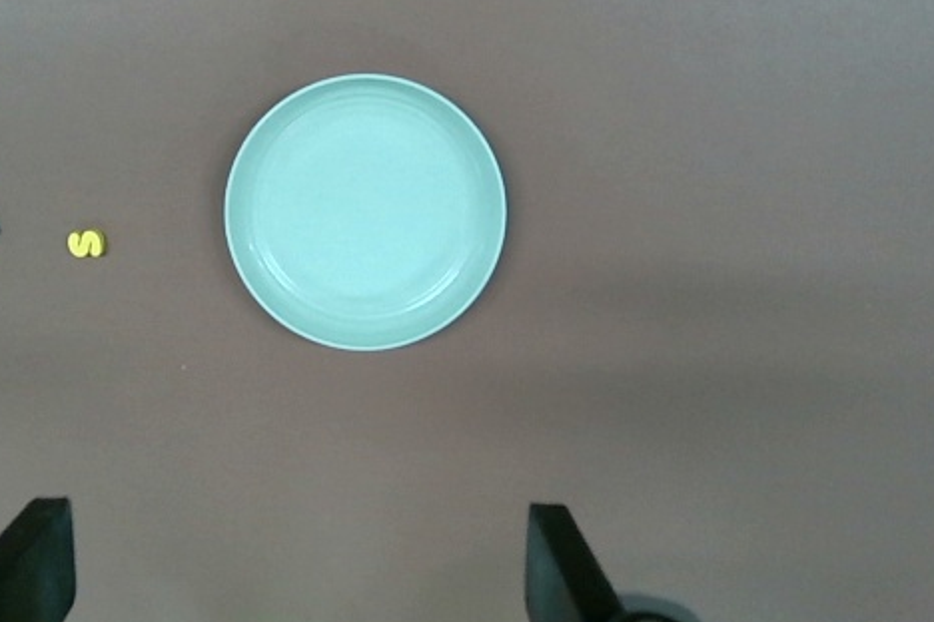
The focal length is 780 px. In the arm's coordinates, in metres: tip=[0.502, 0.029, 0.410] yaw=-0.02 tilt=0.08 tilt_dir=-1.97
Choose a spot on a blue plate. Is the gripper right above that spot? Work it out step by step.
Blue plate: at (364, 196)
Spot straight below the gripper: (354, 216)
Offset right in the image ~ 0.008 m
Offset up in the image ~ 0.014 m
Image right, in the arm's axes = (cos(yaw), sin(yaw)) = (cos(-0.02), sin(-0.02)) = (1.000, -0.020)
Image up, in the arm's axes = (-sin(yaw), cos(yaw)) = (0.020, 1.000)
Move = offset right * image right + offset up * image up = 0.008 * (1.000, -0.020) + 0.014 * (0.020, 1.000) = (0.008, 0.014) m
New position = tip + move = (0.502, 0.029) + (0.008, 0.014) = (0.510, 0.043) m
Length of the move = sqrt(0.008**2 + 0.014**2) = 0.016 m
Lined up (within 0.02 m)? 0.016 < 0.02, so yes
